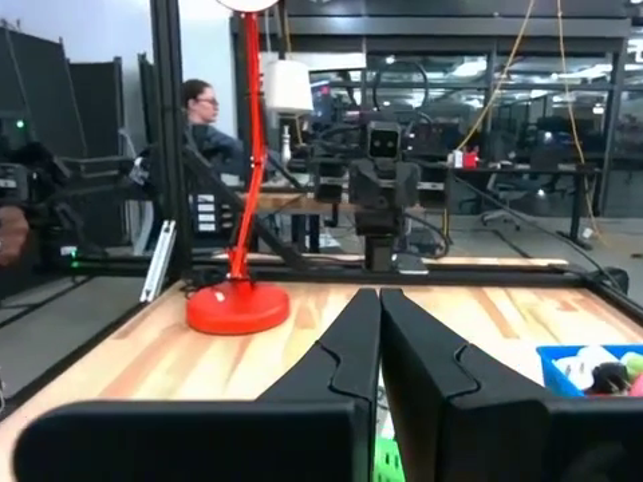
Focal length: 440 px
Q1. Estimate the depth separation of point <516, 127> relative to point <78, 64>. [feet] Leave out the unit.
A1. 2.7

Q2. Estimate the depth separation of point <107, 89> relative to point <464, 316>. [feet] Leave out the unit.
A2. 9.6

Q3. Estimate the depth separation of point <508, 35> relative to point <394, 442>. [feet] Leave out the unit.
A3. 12.7

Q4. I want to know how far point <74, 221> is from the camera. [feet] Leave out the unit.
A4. 2.8

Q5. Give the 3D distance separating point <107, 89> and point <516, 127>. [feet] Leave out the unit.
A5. 12.5

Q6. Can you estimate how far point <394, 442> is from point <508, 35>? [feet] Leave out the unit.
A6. 15.8

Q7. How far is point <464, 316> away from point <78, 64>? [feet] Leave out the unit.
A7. 12.9

